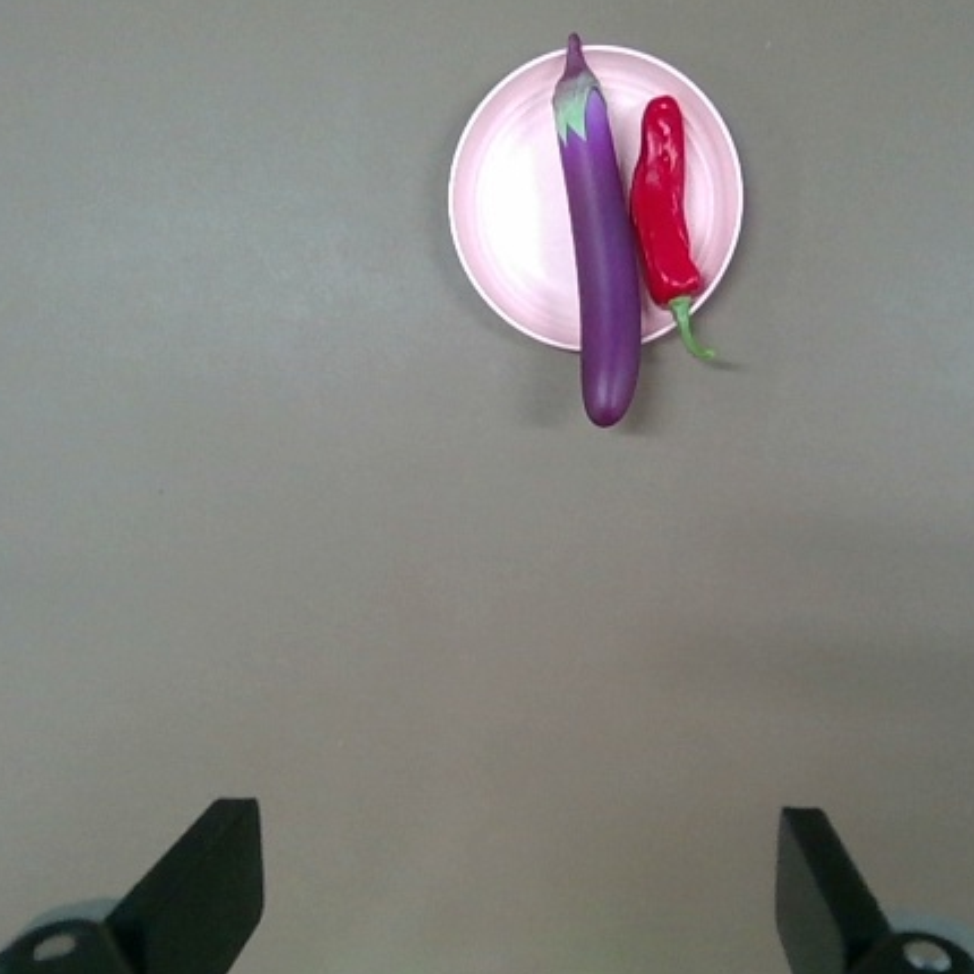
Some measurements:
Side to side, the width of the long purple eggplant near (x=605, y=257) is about 37mm.
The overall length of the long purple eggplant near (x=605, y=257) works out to 252mm.
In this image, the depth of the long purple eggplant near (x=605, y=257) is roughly 565mm.
